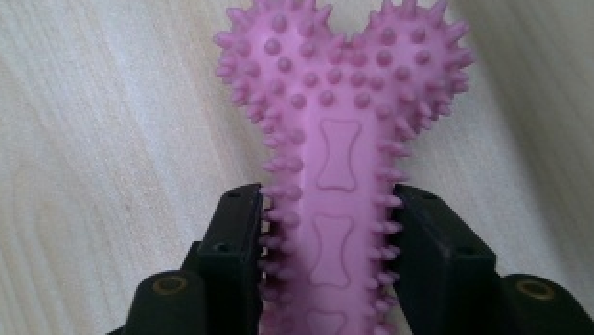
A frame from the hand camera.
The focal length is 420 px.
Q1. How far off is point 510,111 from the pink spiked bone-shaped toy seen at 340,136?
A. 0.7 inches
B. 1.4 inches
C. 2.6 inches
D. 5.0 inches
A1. C

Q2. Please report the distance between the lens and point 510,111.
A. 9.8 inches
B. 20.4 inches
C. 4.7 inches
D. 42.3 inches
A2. C

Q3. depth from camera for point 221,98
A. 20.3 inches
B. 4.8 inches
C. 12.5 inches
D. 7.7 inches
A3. B

